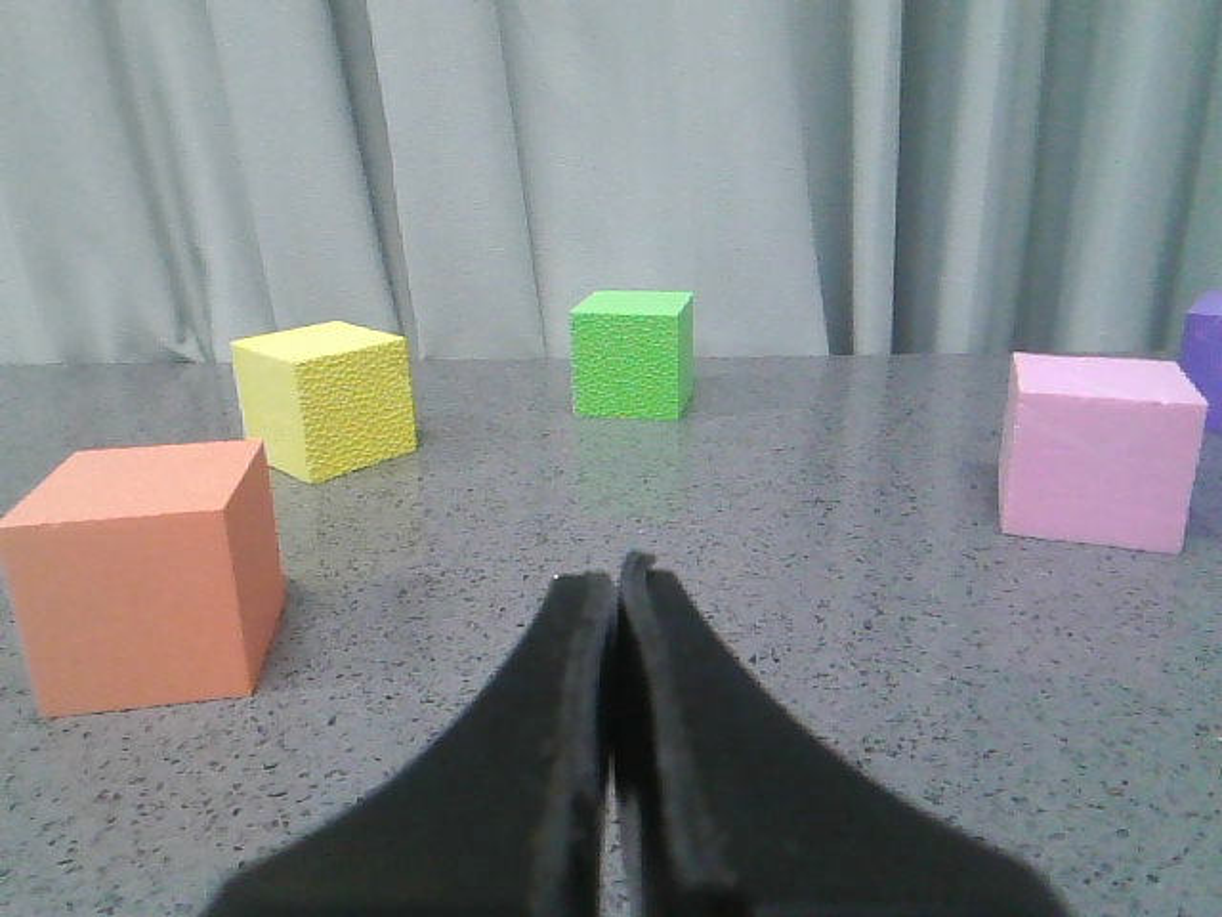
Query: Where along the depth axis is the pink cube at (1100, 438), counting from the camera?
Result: The depth of the pink cube at (1100, 438) is 35.1 centimetres.
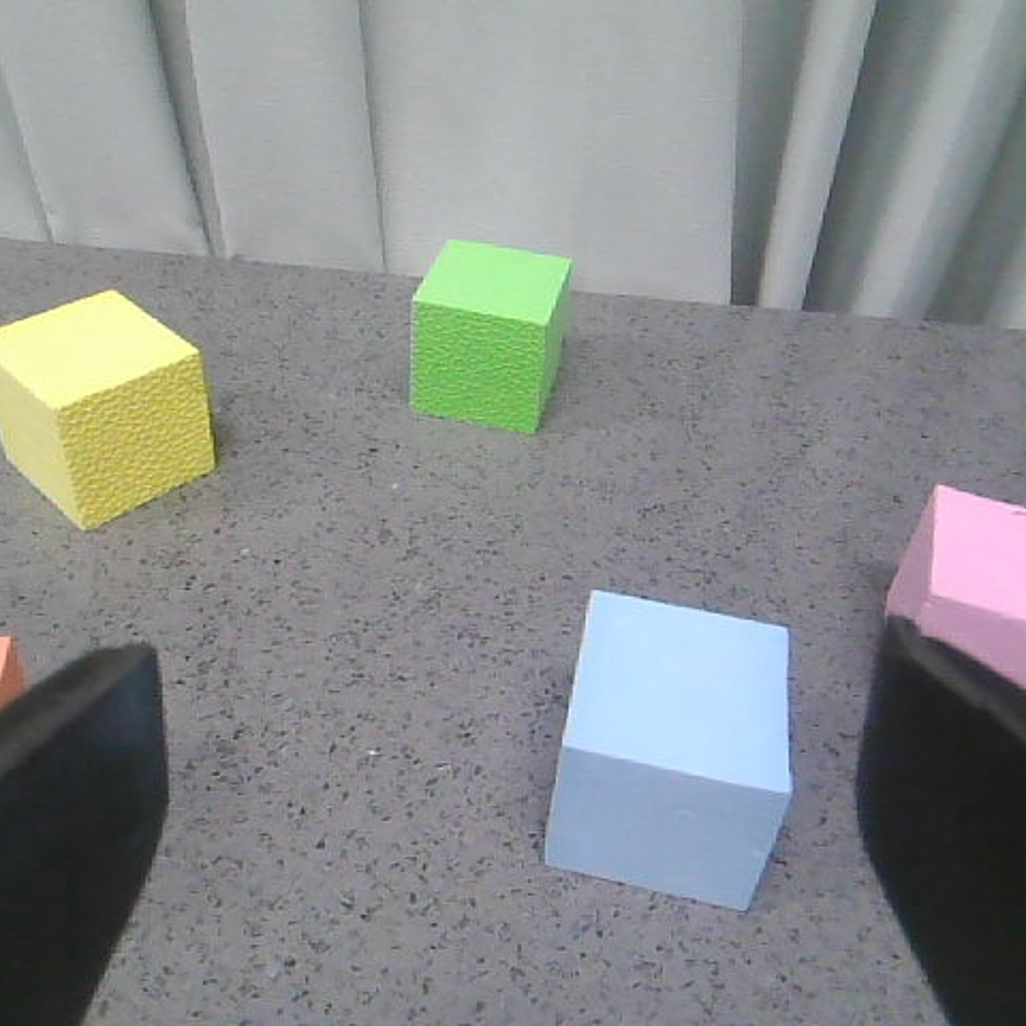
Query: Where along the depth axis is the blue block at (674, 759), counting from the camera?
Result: The depth of the blue block at (674, 759) is 27.9 centimetres.
